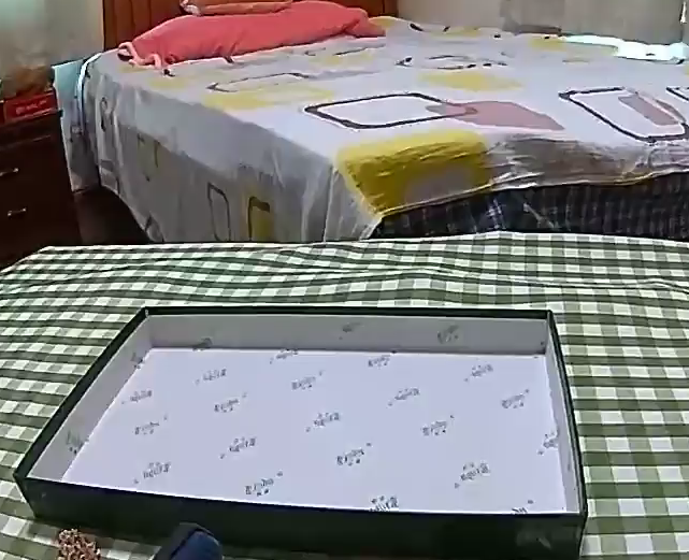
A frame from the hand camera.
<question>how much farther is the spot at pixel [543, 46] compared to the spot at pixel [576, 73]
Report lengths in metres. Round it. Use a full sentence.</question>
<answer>Depth-wise, the spot at pixel [543, 46] exceeds the spot at pixel [576, 73] by 0.5 meters.</answer>
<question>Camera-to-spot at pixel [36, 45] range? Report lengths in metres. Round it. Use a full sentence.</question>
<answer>In this image, the depth of the spot at pixel [36, 45] is roughly 2.3 meters.</answer>
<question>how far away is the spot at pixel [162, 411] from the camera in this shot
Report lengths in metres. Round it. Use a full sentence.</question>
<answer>The depth of the spot at pixel [162, 411] is 0.5 meters.</answer>
